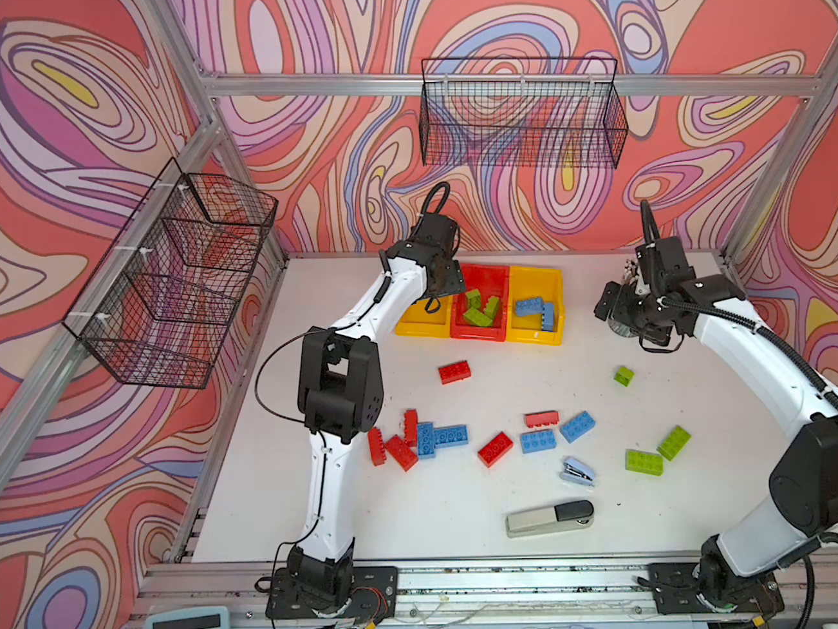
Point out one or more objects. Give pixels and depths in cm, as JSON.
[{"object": "green lego brick angled", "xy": [677, 439], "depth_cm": 89.5}, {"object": "green lego brick", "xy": [649, 464], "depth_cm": 86.7}, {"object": "blue lego brick", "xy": [539, 440], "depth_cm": 90.2}, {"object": "red flat lego brick", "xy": [537, 419], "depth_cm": 92.5}, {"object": "grey black stapler", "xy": [577, 513], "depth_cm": 78.0}, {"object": "red lego brick", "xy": [499, 446], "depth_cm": 89.3}]
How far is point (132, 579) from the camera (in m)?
0.738
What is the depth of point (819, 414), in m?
0.462
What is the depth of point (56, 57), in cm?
62.7
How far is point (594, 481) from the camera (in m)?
0.859
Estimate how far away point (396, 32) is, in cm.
88.8
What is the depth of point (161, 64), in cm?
83.9
